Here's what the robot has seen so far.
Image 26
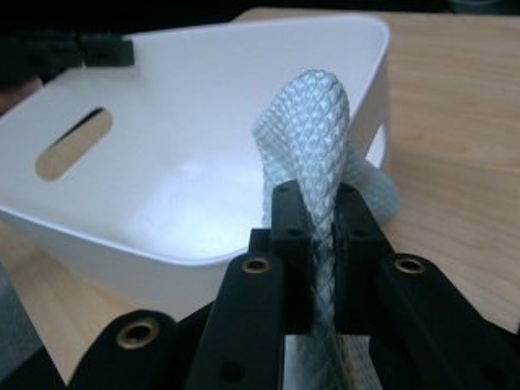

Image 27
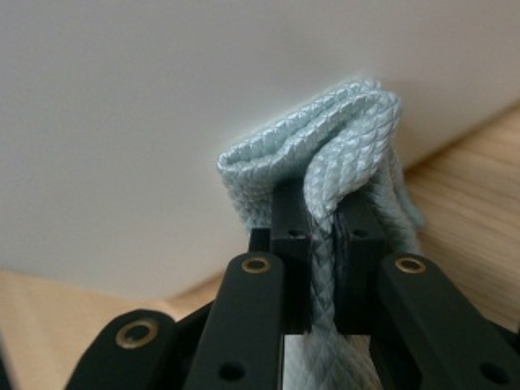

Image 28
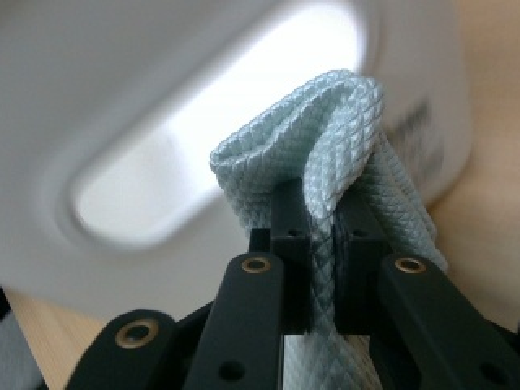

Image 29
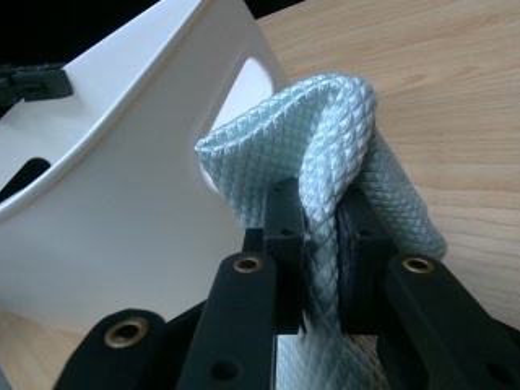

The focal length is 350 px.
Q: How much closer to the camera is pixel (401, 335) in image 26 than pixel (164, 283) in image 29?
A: 4.8 in
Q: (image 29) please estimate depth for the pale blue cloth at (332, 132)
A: 3.6 in
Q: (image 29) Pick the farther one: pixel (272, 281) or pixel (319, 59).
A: pixel (319, 59)
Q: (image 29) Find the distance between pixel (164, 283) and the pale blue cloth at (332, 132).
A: 5.0 in
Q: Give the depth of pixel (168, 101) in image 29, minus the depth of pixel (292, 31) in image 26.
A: -3.2 in
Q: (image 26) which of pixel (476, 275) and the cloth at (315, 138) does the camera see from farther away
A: pixel (476, 275)
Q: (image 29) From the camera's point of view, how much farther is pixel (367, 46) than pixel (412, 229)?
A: 9.8 in
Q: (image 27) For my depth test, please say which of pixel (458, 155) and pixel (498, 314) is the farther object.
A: pixel (458, 155)
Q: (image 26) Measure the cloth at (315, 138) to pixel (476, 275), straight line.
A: 7.8 in
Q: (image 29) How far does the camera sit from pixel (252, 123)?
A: 3.7 in
